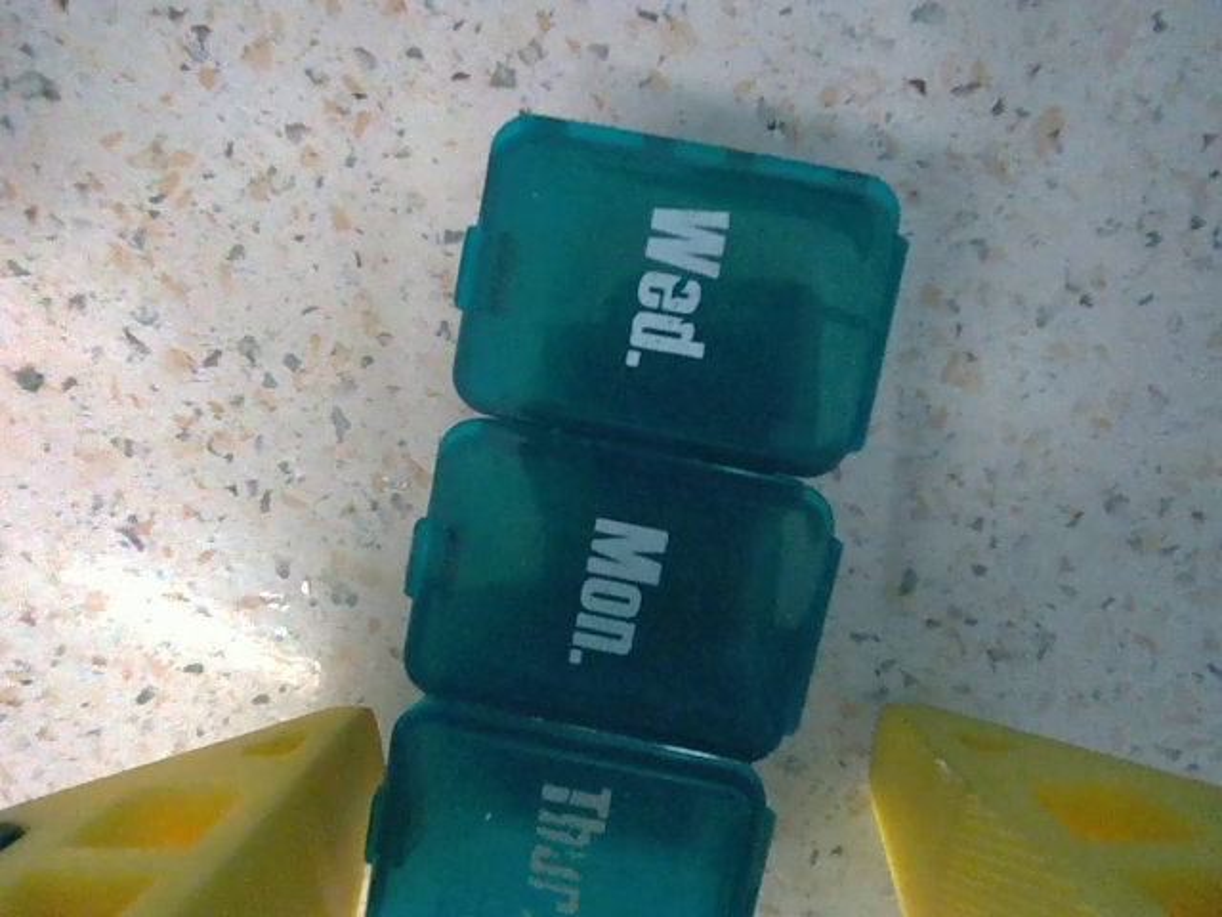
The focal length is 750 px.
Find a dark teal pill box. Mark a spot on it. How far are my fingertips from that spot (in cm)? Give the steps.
Where the fingertips would meet: at (624, 744), depth ≈ 9.3 cm
Dark teal pill box: at (690, 297), depth ≈ 7.1 cm
Ahead = object depth − fingertip depth = 7.1 − 9.3 = -2.2 cm
Right of the fingertips ≈ 0.6 cm
Down from the fingertips ≈ -5.1 cm
Straight-line distance = √(ahead² + right² + down²) = √((-2.2)² + 0.6² + (-5.1)²) = 5.6 cm
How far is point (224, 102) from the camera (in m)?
0.09
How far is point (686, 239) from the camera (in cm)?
7.0
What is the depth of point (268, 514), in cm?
9.7
